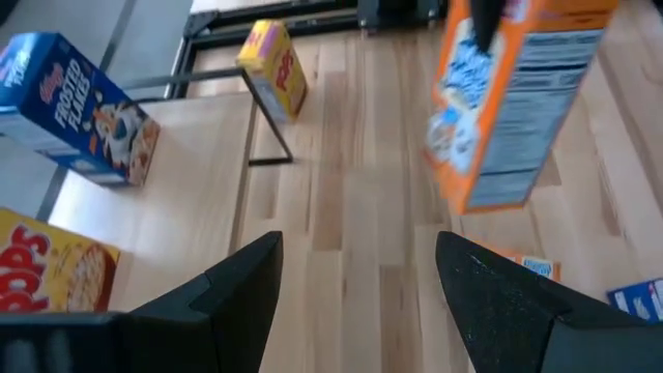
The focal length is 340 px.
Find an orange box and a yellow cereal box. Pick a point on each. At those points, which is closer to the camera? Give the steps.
Orange box: at (508, 83), depth ≈ 15.3 cm
Yellow cereal box: at (58, 265), depth ≈ 23.9 cm
Comparison: 15.3 < 23.9
Answer: orange box
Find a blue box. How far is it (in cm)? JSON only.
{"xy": [636, 298], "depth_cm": 29.6}
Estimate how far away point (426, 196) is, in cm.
42.4
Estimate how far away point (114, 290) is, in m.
0.283
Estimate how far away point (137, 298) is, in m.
0.276
